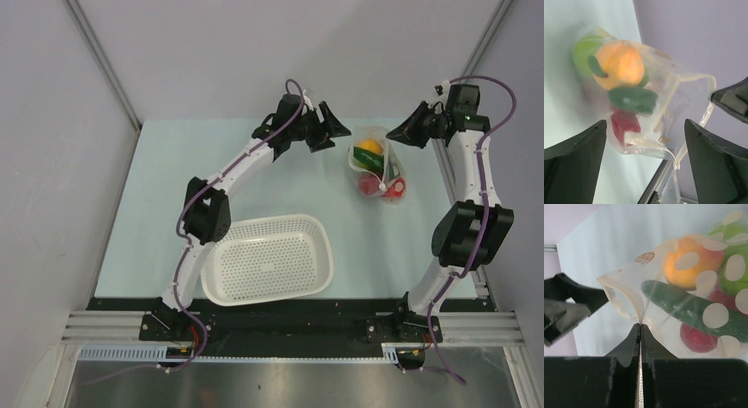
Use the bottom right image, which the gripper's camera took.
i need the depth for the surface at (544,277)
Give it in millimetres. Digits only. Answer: 852
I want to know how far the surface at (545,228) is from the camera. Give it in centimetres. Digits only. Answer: 63.7
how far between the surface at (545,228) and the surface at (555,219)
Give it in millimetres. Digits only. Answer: 105
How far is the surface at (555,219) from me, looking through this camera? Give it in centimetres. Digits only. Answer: 57.1
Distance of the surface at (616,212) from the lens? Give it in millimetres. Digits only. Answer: 498
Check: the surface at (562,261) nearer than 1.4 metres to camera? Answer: Yes
